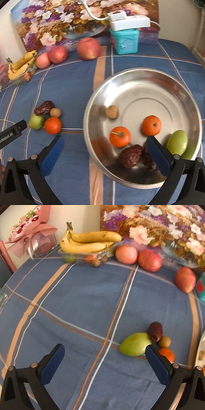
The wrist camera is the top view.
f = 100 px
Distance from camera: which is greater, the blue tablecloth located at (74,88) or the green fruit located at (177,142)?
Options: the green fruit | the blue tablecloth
the blue tablecloth
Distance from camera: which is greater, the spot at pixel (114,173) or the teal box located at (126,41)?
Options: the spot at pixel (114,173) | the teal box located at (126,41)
the teal box located at (126,41)
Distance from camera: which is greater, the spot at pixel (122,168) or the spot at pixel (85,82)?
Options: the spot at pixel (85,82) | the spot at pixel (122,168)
the spot at pixel (85,82)
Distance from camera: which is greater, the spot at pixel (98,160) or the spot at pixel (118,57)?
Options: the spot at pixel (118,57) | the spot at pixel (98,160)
the spot at pixel (118,57)
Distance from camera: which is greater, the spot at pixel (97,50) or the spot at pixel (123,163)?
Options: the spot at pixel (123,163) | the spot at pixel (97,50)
the spot at pixel (97,50)
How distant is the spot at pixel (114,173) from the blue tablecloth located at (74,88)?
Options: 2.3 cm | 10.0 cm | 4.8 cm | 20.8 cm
20.8 cm
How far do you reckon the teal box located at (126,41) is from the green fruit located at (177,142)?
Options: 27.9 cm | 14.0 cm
27.9 cm
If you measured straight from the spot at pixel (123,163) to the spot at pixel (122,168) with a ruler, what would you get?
1.8 cm
